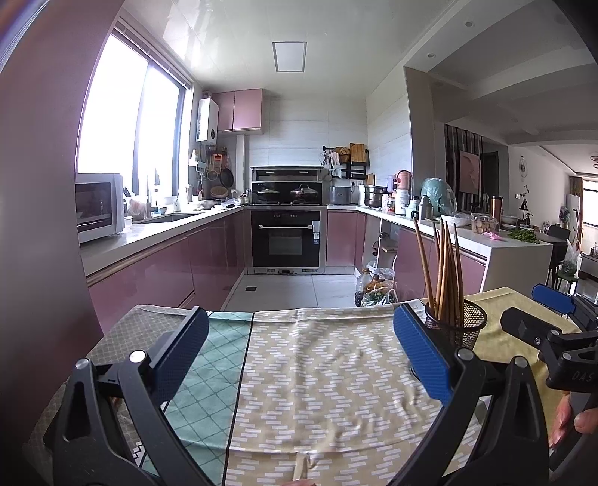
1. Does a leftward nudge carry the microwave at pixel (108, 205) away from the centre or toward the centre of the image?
away from the centre
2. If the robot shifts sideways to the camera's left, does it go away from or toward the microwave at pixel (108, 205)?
toward
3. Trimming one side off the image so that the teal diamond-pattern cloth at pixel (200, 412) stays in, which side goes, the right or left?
right
